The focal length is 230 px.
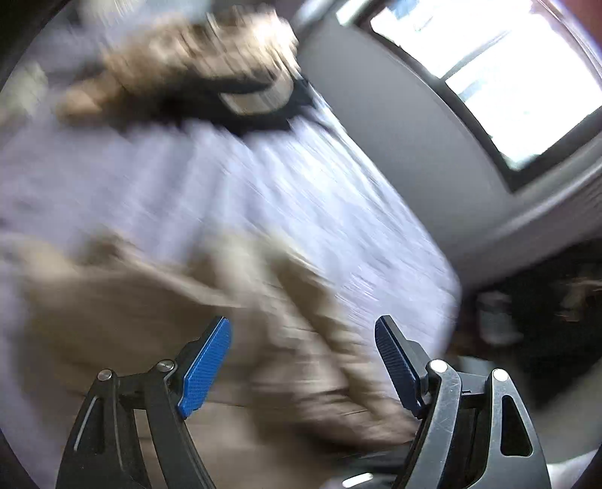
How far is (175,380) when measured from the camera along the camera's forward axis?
2.50 inches

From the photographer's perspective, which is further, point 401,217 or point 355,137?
point 355,137

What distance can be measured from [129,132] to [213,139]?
174mm

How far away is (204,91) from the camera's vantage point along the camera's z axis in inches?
13.55

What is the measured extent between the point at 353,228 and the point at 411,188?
23.97 inches

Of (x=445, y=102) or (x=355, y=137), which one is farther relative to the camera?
(x=355, y=137)

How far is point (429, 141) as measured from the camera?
78.4 centimetres

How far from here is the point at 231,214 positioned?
32.7 cm

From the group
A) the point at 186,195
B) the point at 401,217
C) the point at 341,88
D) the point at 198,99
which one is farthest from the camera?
the point at 341,88

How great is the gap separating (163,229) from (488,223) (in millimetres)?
1038

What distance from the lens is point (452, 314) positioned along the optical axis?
0.552 metres

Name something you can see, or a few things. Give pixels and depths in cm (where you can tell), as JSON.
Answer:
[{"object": "jacket", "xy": [151, 301]}, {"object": "bright window", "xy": [489, 75]}, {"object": "grey wall", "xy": [395, 151], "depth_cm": 89.3}]

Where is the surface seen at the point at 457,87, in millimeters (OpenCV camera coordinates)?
(650, -717, 610)

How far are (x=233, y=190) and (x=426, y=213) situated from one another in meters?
0.843

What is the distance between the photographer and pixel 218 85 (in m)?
0.354

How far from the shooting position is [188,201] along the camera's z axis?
0.292m

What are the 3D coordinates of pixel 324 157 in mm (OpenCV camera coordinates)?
(54, -251, 545)

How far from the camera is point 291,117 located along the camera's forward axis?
524 millimetres
